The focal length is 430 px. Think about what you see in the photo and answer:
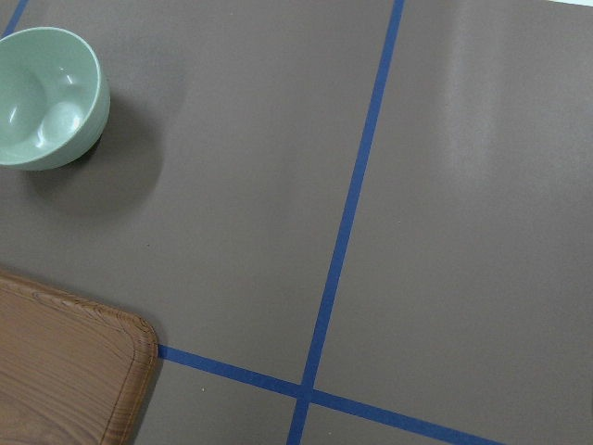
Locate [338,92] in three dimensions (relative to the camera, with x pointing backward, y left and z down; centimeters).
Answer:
(-40.1, -3.9, -12.3)

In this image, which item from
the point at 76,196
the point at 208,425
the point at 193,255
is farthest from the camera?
the point at 76,196

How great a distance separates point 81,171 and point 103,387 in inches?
7.77

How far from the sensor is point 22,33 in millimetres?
385

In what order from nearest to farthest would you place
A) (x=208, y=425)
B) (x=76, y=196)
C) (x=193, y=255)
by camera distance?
(x=208, y=425)
(x=193, y=255)
(x=76, y=196)

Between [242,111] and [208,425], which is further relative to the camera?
[242,111]

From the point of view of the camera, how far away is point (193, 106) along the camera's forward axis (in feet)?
1.35

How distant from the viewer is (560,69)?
384mm

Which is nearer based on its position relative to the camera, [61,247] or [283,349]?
[283,349]

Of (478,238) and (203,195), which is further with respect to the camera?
(203,195)

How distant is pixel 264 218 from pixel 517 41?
284 millimetres

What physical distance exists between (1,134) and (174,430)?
1.021 feet

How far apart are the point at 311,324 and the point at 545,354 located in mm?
177

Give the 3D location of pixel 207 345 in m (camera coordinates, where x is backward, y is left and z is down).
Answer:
(-0.350, 0.073, 0.098)

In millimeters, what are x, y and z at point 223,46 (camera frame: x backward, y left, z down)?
(-428, 73, -177)

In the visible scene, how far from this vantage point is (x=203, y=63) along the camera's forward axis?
0.42 metres

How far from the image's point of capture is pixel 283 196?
378 millimetres

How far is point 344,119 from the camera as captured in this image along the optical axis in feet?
1.29

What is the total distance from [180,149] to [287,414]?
0.25m

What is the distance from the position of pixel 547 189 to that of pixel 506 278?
0.276ft

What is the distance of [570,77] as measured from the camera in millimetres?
381

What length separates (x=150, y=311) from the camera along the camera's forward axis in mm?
362

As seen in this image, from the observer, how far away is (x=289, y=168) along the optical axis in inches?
15.15
